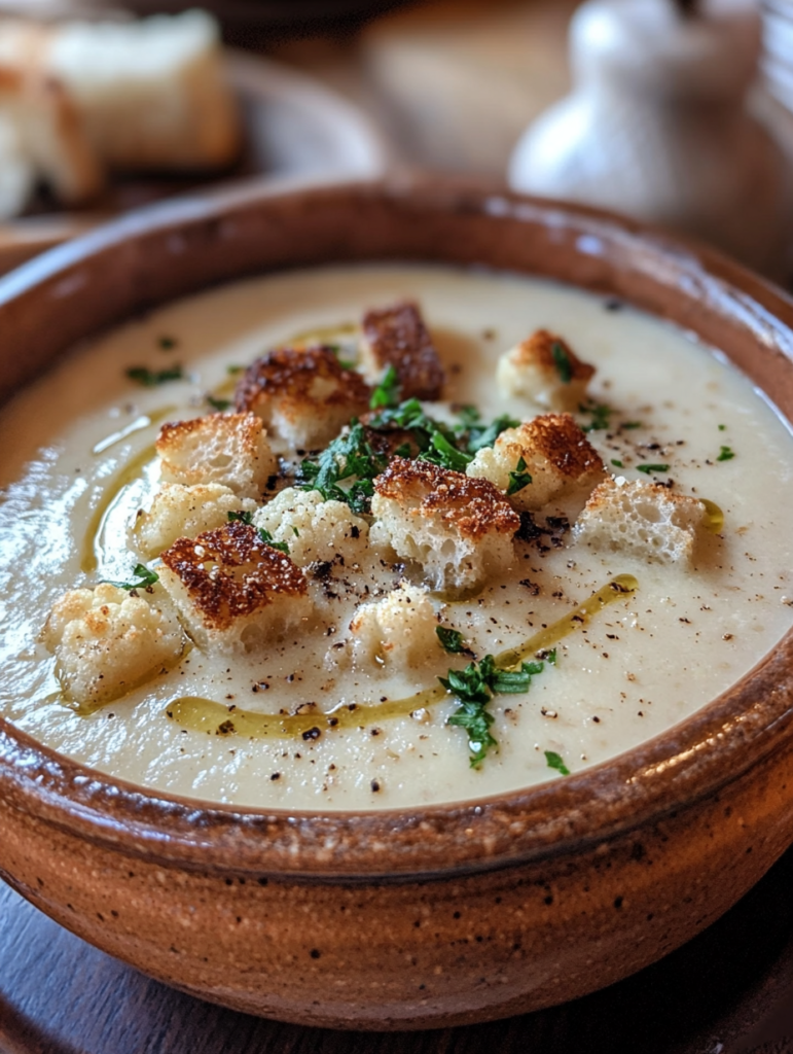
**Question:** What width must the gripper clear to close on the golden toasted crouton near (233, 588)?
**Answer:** Approximately 26 millimeters.

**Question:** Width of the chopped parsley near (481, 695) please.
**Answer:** Close to 16 millimeters.

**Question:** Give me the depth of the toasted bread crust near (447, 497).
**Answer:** Its depth is about 284 millimeters.

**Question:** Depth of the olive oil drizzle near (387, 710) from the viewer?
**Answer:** Maybe 264 millimeters.

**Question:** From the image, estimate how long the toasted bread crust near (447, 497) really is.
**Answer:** Maybe 25 millimeters.

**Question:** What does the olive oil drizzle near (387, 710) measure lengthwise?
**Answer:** About 76 millimeters, I think.

